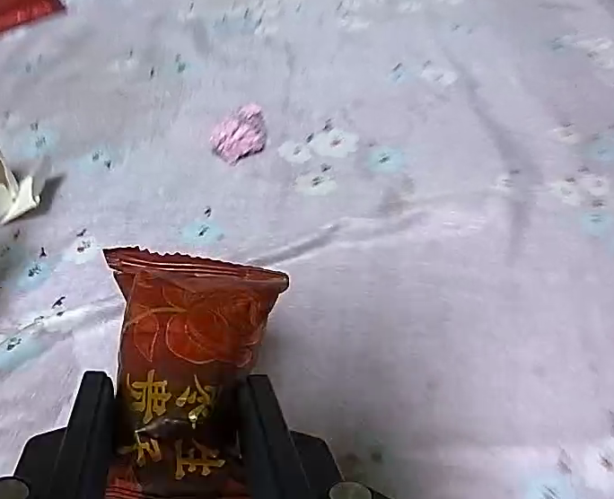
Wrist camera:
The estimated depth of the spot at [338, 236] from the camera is 10.0 inches.
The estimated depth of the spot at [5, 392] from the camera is 7.7 inches.
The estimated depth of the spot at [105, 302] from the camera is 9.0 inches.
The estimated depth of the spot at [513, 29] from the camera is 15.9 inches.
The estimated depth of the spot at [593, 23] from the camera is 16.5 inches.
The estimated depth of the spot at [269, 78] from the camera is 13.8 inches.
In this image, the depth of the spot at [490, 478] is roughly 7.0 inches.
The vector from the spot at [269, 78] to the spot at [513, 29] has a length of 8.5 inches.
